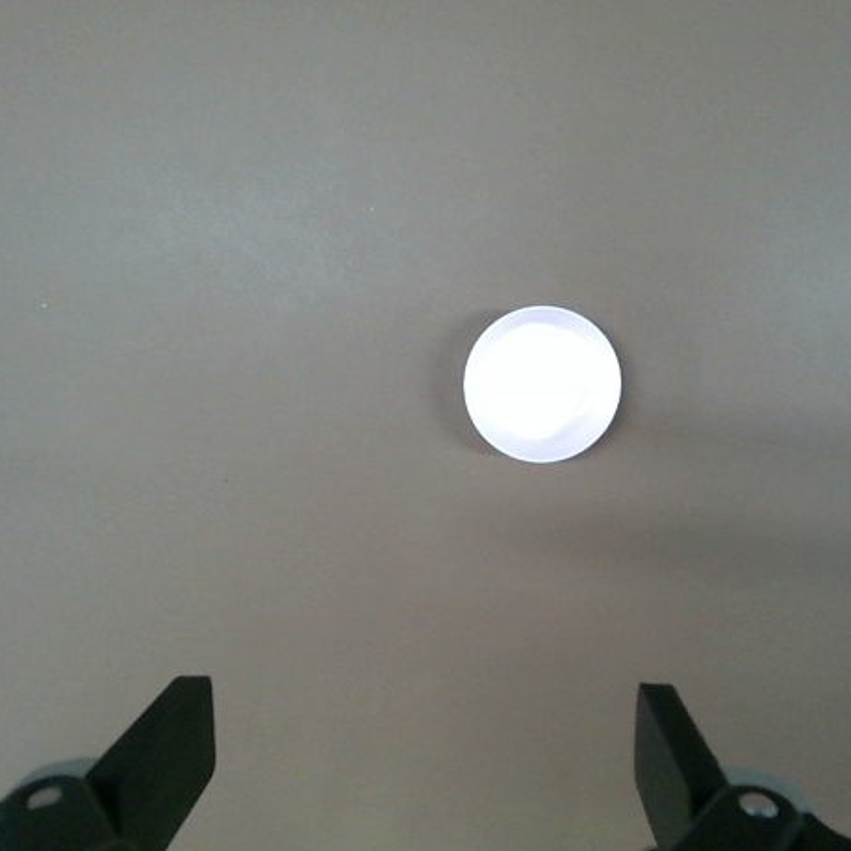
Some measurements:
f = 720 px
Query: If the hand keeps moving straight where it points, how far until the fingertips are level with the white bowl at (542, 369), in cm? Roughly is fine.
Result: around 42 centimetres
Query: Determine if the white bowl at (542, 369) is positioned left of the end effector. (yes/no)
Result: no
